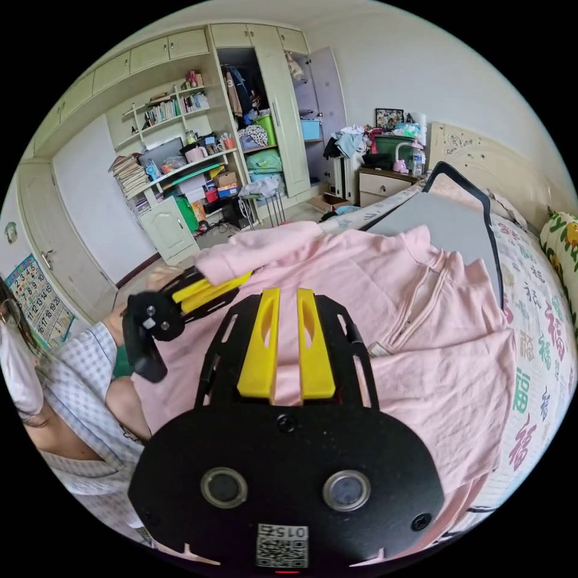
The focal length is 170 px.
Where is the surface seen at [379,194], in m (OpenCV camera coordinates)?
(0.888, -0.948, 1.353)

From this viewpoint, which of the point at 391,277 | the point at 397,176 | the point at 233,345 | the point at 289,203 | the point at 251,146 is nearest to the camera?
the point at 233,345

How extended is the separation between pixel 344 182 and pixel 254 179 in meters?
1.10

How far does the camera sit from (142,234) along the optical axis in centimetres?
170.7

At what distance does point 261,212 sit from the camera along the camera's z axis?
6.673ft

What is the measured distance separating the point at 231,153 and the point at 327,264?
6.501ft

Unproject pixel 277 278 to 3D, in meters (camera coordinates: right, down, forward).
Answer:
(-0.025, -0.030, 0.400)

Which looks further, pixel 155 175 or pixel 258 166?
pixel 258 166

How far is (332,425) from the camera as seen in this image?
4.3cm

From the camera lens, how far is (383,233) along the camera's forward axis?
1.627 ft

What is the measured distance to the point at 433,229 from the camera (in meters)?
0.47

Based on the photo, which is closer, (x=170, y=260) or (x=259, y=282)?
(x=259, y=282)

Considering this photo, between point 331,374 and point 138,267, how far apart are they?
9.420 ft

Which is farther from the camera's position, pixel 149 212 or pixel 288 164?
pixel 288 164

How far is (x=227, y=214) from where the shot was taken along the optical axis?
2059 millimetres

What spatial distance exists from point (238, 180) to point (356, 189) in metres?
1.40

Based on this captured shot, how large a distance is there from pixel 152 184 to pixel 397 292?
2082 millimetres

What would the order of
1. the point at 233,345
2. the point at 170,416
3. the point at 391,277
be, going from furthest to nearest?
the point at 391,277
the point at 170,416
the point at 233,345

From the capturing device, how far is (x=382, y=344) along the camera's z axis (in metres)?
0.24

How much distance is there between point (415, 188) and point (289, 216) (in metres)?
1.48

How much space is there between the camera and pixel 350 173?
4.931 feet

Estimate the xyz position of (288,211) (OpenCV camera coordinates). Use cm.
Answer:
(0.4, -109.0, 214.7)

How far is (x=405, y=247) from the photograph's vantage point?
36.7 cm
